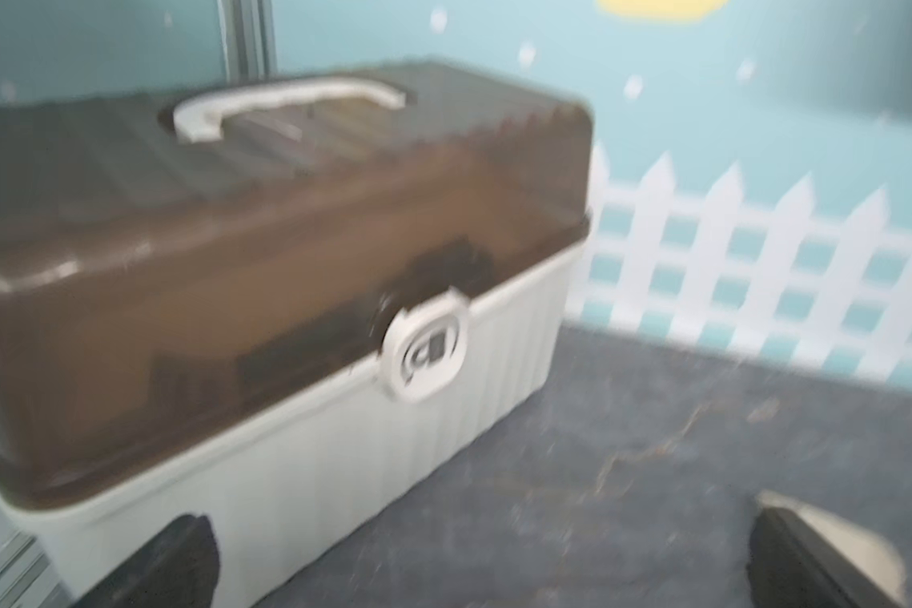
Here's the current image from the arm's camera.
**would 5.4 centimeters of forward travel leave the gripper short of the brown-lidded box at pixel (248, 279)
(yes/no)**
yes

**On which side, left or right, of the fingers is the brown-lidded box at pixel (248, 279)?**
left

